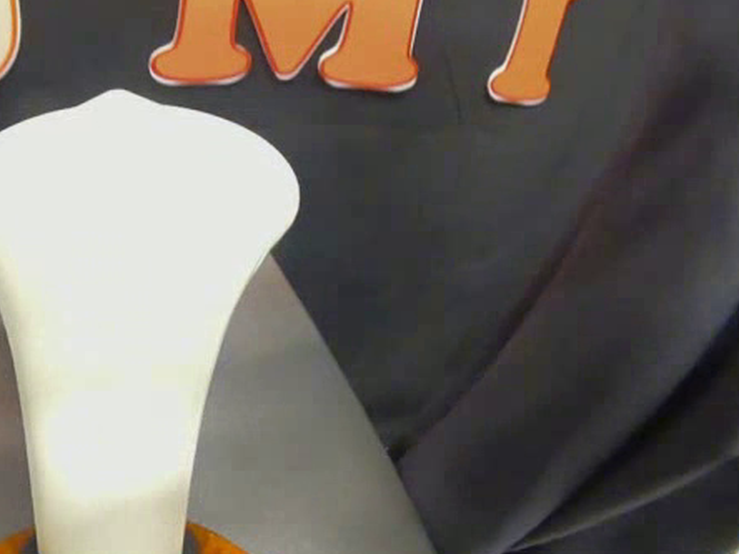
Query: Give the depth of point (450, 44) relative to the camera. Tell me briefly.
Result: 25.1 in, roughly.
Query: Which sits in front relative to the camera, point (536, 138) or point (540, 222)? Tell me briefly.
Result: Closer: point (536, 138)
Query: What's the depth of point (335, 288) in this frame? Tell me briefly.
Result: About 33.0 in.
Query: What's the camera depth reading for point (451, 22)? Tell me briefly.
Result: About 24.3 in from the camera.
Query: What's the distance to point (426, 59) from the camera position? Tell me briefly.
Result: Approximately 25.2 in.
